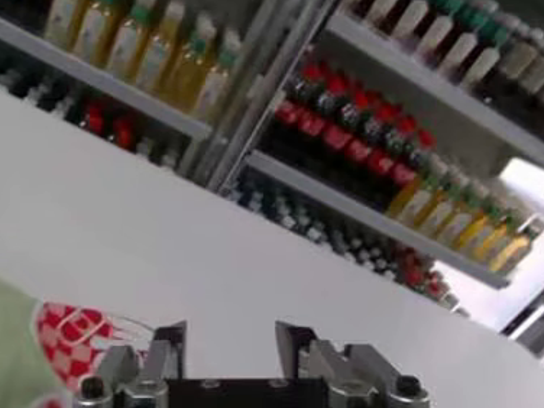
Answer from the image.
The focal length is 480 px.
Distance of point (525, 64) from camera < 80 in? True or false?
true
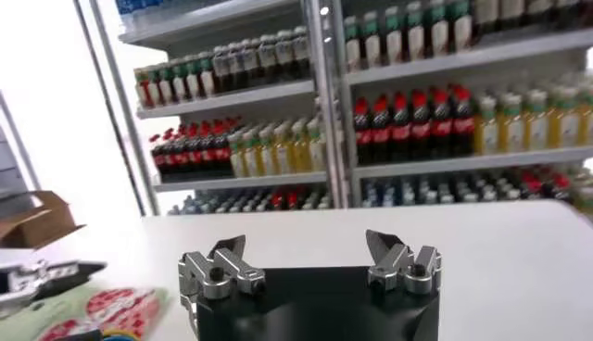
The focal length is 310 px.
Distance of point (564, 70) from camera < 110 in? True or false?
true
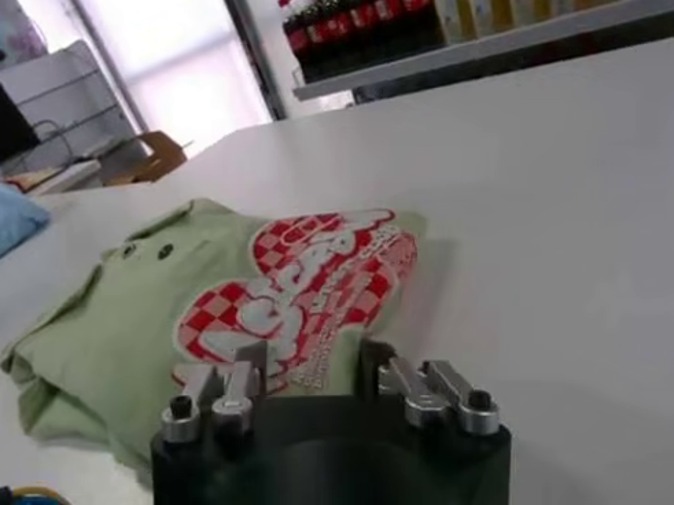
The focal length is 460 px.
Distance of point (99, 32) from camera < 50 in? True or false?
false
